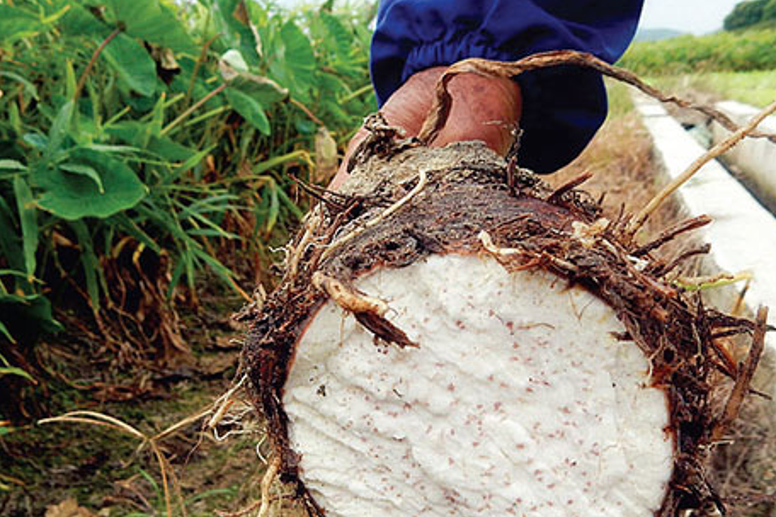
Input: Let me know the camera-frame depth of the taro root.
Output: Approximately 273 millimeters.
